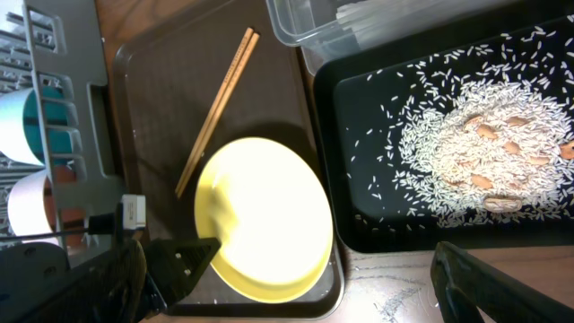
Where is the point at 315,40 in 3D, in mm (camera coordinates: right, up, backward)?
(26, 101, -246)

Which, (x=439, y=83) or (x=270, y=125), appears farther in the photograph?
(x=270, y=125)

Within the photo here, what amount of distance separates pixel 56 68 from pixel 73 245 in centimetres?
24.8

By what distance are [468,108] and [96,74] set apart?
0.52 m

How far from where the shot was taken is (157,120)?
1.409 ft

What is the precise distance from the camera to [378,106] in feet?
0.99

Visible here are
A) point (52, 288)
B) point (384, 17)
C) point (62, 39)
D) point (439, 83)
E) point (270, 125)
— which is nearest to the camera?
point (52, 288)

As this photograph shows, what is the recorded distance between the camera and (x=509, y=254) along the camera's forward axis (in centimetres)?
25.7

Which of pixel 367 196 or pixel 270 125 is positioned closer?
pixel 367 196

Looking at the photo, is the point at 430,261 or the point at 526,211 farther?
the point at 430,261

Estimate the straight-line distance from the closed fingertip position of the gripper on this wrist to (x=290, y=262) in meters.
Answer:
0.26

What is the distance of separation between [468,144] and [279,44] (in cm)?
23.0

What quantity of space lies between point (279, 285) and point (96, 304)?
296 mm

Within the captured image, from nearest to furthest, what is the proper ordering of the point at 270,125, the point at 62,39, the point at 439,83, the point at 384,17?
the point at 384,17 < the point at 439,83 < the point at 270,125 < the point at 62,39

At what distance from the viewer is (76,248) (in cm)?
37.4

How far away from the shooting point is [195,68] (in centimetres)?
40.0

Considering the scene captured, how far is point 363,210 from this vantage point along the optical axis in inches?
12.26

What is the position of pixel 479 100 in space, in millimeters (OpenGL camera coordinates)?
(180, 55, -265)

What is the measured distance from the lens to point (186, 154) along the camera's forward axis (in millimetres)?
406

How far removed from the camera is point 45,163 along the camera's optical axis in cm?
37.0

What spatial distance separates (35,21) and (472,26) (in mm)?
546

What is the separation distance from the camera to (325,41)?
25.1 centimetres

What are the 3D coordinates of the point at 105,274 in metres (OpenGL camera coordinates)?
(-0.047, -0.030, -0.076)

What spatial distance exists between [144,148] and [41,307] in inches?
16.47

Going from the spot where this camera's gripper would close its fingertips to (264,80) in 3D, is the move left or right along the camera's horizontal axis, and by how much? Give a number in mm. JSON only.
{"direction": "left", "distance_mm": 24}

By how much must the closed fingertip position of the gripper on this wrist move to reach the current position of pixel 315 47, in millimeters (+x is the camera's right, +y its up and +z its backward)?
(28, 135, -163)

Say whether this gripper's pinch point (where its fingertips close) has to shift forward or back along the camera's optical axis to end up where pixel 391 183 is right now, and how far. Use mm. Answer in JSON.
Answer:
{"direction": "forward", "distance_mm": 204}
